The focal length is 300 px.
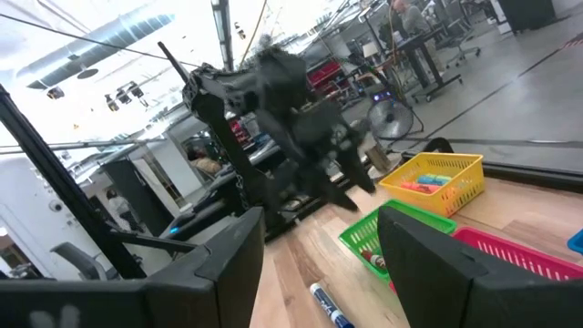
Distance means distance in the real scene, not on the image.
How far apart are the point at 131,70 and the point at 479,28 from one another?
184.29 inches

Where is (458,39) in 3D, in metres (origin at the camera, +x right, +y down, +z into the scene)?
(2.310, -1.745, 4.071)

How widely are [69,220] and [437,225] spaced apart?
4.42m

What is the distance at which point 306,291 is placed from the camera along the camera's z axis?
1.582ft

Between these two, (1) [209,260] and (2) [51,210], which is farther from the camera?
(2) [51,210]

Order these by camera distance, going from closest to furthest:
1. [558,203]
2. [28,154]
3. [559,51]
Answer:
[558,203], [28,154], [559,51]

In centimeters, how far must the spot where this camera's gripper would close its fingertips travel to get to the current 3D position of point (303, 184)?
27.8

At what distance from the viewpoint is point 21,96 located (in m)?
3.29

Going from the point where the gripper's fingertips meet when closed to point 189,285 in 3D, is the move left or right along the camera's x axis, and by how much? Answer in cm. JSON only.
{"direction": "left", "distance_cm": 2.9}

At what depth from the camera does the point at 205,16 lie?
11.391 feet

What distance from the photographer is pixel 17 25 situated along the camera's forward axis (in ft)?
8.66

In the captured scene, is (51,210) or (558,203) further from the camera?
(51,210)

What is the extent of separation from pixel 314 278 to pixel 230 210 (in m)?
0.79

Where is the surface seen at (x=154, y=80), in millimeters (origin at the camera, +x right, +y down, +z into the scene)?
(-1777, -1088, 3783)

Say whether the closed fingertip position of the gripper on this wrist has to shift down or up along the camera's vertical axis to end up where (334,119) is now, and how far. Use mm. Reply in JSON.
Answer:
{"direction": "up", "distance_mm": 78}

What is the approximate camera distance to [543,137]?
204.1 cm

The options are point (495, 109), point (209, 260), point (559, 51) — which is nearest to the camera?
point (209, 260)

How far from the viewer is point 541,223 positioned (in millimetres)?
347

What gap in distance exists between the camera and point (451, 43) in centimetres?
405.4

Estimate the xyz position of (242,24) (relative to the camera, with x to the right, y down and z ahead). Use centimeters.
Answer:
(-65.3, -185.2, 386.4)

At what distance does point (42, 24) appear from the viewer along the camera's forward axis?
278.4cm

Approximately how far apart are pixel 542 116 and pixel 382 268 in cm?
269.2

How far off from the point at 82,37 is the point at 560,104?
4400 mm

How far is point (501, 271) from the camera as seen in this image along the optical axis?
0.199 feet

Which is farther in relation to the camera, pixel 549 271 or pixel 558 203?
pixel 558 203

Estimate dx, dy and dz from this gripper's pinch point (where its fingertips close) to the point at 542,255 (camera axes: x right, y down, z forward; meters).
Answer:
(0.202, 0.058, 0.140)

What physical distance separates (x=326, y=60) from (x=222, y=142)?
365.2 centimetres
